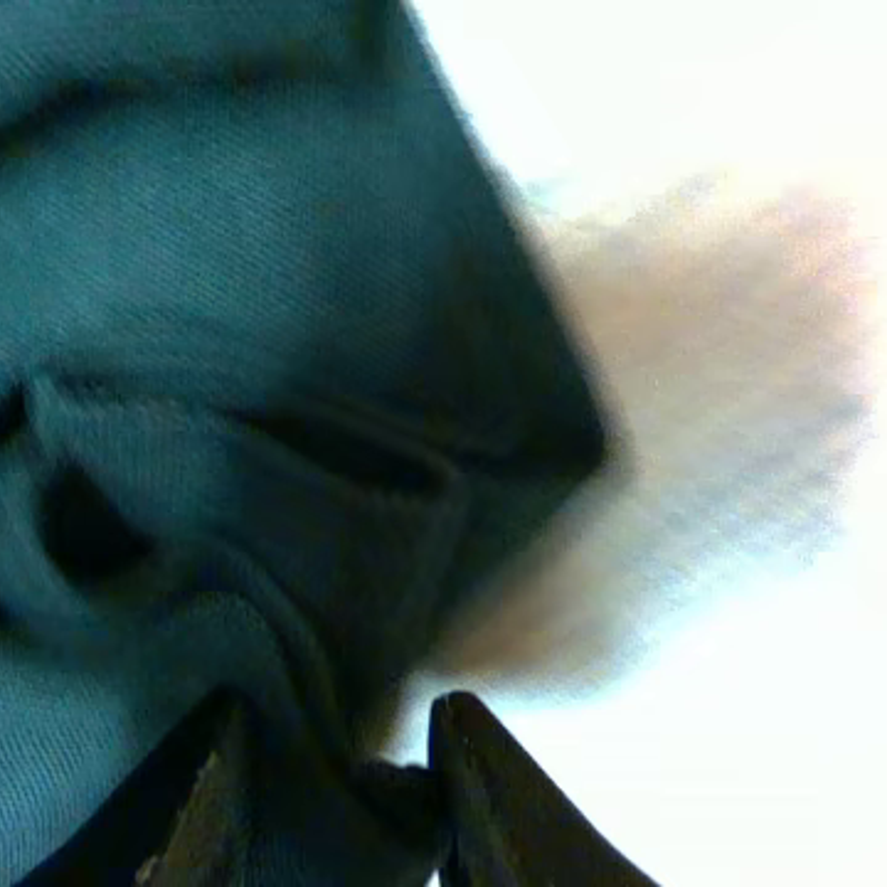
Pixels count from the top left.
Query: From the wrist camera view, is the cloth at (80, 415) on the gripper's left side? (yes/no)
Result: yes
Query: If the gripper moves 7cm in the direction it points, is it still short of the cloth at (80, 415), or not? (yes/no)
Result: no
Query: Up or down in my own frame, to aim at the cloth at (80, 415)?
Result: up
